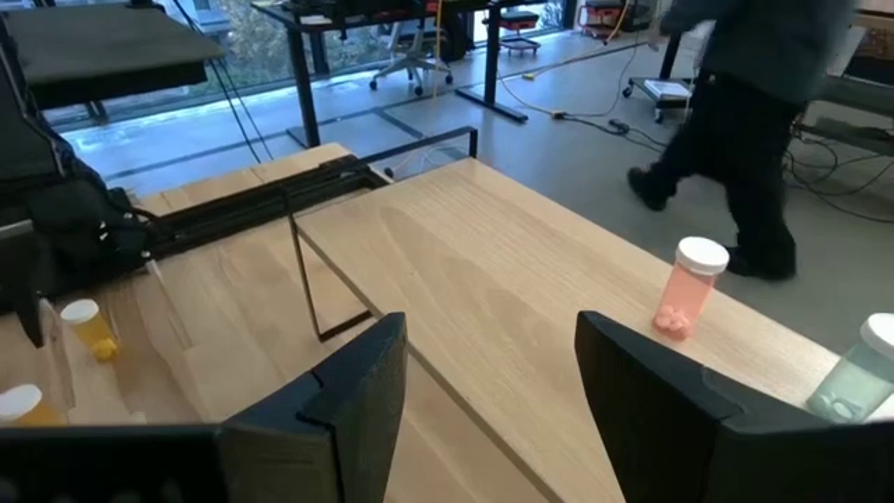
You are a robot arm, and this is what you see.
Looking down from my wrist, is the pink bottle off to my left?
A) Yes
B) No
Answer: B
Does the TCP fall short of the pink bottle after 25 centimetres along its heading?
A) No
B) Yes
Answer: A
